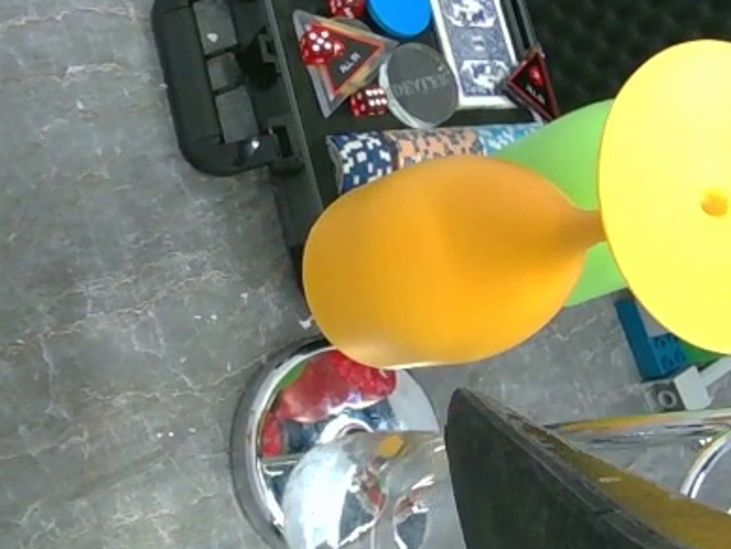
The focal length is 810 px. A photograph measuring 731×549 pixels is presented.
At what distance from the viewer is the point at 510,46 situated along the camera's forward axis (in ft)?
2.004

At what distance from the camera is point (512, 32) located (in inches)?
24.40

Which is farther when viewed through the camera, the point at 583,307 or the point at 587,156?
the point at 583,307

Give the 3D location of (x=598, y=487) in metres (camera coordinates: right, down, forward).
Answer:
(0.027, 0.026, 0.103)

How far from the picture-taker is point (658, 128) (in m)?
0.203

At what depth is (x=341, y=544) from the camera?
0.438 m

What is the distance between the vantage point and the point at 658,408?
2.233 feet

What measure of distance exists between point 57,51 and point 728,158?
0.400m

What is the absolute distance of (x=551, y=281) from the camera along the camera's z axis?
10.39 inches

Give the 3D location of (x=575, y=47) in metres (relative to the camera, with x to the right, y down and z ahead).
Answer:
(0.151, -0.167, 0.643)

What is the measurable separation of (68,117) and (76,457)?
20.4cm

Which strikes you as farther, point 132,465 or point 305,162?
point 305,162

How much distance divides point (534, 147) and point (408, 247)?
117 millimetres

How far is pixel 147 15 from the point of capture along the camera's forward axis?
52.2cm

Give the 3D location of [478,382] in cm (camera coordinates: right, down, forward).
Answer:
(7.7, 7.7, 59.6)

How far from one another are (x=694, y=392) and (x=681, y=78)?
517 millimetres

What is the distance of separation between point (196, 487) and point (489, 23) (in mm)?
381

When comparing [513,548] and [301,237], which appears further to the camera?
[301,237]

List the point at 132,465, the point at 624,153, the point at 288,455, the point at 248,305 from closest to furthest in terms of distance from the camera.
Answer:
the point at 624,153
the point at 132,465
the point at 288,455
the point at 248,305

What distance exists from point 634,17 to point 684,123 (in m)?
0.479

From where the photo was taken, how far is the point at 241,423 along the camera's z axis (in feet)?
1.571

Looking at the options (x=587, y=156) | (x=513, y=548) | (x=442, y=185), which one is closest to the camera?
(x=513, y=548)

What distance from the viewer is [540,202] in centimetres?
26.1
